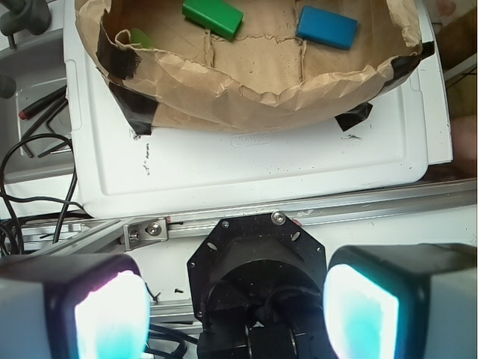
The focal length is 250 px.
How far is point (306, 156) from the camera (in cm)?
28.7
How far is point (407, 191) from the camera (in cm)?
28.6
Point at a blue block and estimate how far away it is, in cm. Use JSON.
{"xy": [326, 26], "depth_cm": 26.9}
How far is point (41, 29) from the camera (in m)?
0.300
